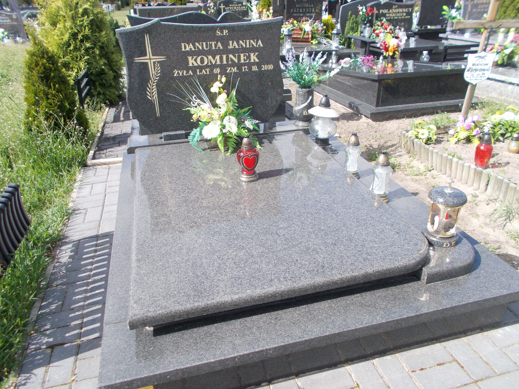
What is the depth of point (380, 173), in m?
2.047
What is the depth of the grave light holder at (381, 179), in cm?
210.5
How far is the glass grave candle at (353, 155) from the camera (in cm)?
246.0
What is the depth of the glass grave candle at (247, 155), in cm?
217.5
